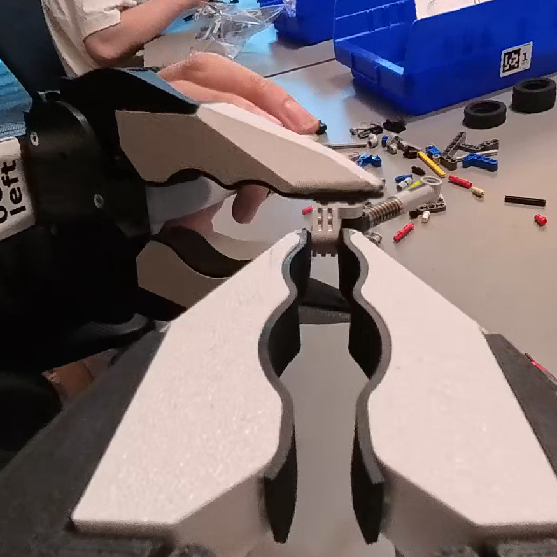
In camera coordinates, point <271, 30> has a depth of 41.7 inches.
The camera's distance to point <407, 300> is greater than its distance to point <426, 549> by 1.3 inches.
The depth of point <96, 482> is 2.8 inches.
Point <303, 39> lies at roughly 35.3 inches from the camera.
